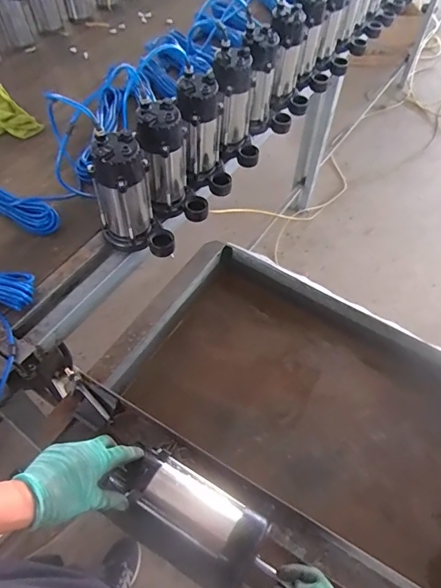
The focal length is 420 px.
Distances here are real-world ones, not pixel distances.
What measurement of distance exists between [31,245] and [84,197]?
0.174 m

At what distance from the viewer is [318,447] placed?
2.942 ft

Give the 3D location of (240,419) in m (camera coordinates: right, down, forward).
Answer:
(0.047, 0.291, 0.956)

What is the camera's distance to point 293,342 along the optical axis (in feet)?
3.358

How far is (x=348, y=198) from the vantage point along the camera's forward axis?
235.3cm

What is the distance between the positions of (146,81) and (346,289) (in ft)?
4.104

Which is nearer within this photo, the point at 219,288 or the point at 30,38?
the point at 219,288

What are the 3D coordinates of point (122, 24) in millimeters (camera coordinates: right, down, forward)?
(-366, -1010, 1690)

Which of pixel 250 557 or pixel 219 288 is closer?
pixel 250 557

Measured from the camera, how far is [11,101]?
1.288 metres

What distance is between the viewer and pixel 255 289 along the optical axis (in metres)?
1.062

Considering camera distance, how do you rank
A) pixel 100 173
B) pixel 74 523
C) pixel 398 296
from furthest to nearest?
pixel 398 296
pixel 74 523
pixel 100 173

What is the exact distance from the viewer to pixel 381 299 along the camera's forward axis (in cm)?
199.9

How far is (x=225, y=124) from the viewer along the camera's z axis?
1.101 m

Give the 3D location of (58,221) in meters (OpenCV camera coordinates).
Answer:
(-0.371, -0.162, 1.000)

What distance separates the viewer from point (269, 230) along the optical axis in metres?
2.077

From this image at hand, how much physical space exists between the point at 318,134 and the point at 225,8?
0.824 m

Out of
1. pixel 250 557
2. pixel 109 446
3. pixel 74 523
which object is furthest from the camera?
pixel 74 523

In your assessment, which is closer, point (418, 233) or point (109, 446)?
point (109, 446)

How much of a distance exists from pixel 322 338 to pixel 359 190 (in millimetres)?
1623

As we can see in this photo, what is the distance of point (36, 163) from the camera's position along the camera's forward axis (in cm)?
121.8

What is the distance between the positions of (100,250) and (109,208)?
0.122m

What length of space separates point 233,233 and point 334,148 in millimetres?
873
